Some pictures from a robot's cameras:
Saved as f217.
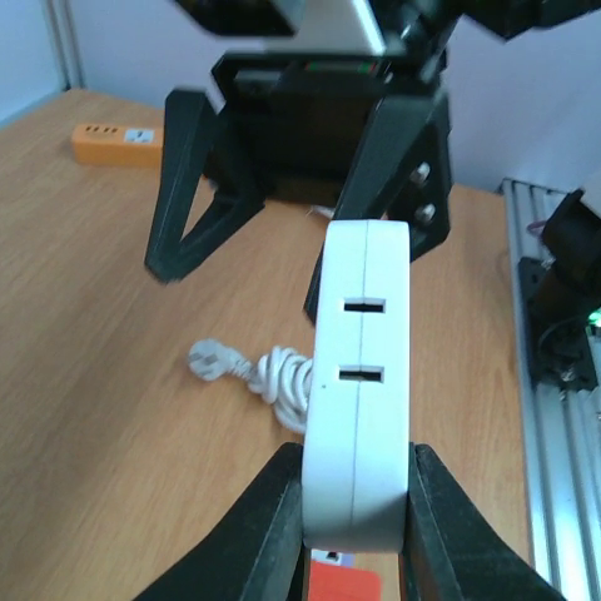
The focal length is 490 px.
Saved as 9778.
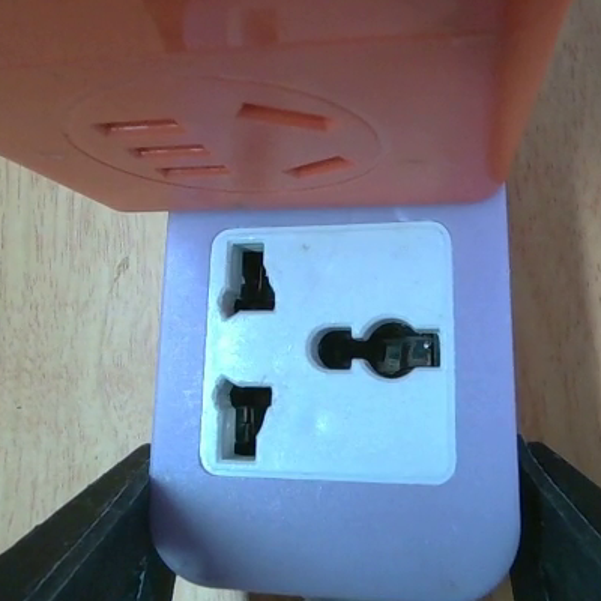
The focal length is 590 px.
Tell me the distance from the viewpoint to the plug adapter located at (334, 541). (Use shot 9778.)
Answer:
roughly 0.074m
